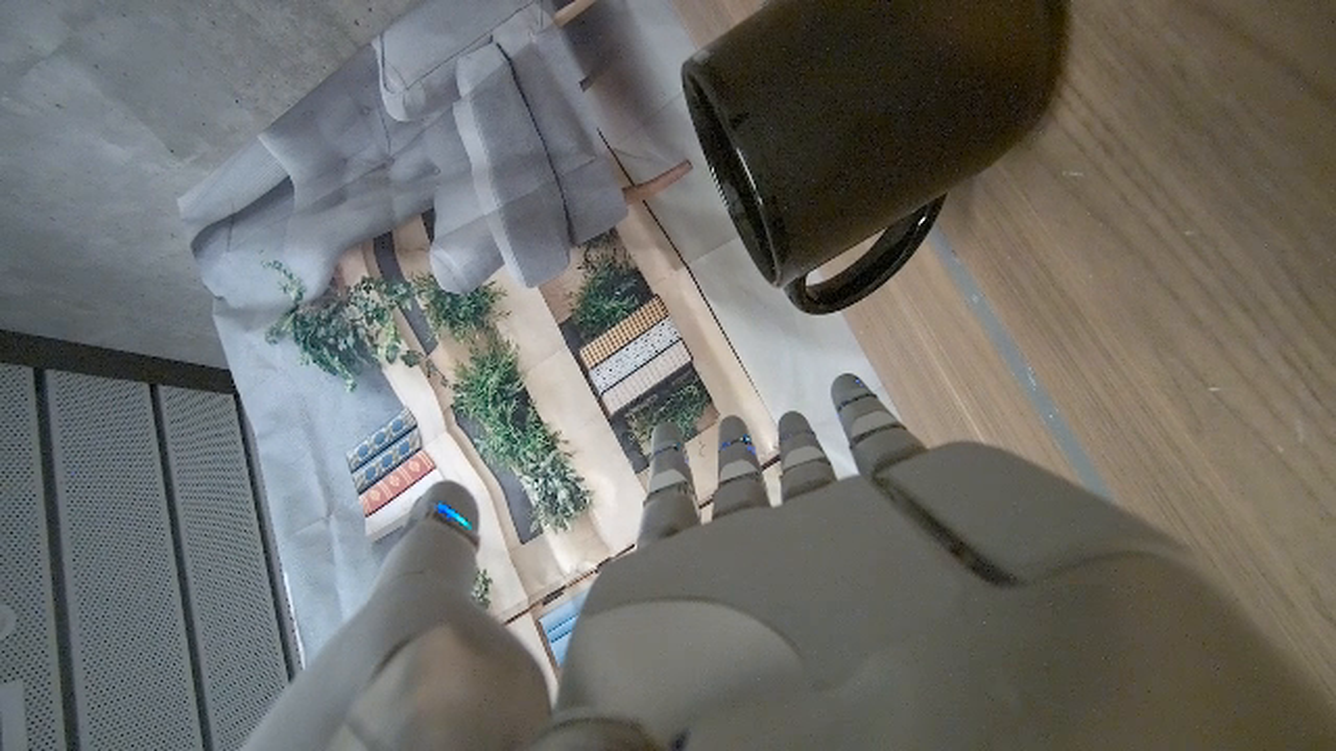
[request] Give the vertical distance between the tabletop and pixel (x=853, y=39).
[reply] 6.2 cm
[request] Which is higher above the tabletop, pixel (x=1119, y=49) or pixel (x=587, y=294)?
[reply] pixel (x=587, y=294)
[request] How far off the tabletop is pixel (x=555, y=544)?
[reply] 45.8 cm
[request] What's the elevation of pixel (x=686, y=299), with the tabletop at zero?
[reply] 15.8 cm
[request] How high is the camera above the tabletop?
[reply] 14.1 cm
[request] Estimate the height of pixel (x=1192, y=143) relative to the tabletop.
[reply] 0.0 cm
